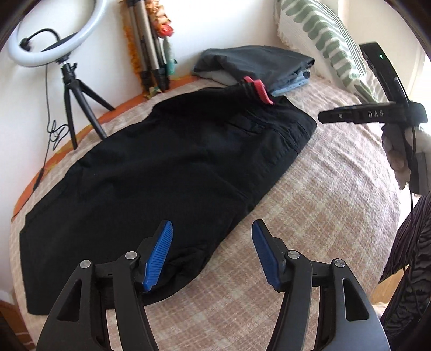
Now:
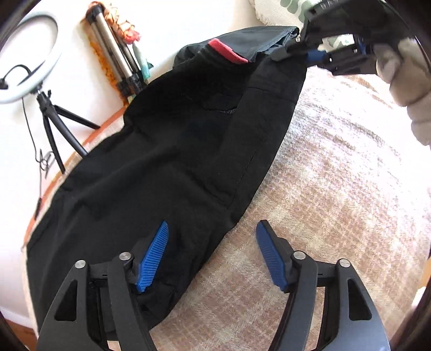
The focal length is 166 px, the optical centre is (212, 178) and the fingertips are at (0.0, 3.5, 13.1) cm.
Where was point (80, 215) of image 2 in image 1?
[100, 191]
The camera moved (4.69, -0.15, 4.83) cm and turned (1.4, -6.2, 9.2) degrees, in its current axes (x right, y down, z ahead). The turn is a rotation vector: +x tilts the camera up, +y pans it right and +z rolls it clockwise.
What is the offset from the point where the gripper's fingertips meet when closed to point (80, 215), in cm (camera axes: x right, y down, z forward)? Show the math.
Match in image 1: (100, 191)
Lens distortion: too large to triangulate
Estimated depth ≈ 16.6 cm
Right of the camera ≈ -17.7 cm
Down from the camera ≈ 4.9 cm
From the fingertips = (right, down, depth) − fingertips = (-17.7, 4.9, 16.6) − (0.0, 3.5, 13.1) = (-17.7, 1.4, 3.5) cm
Would closing now pinch that exact spot? no
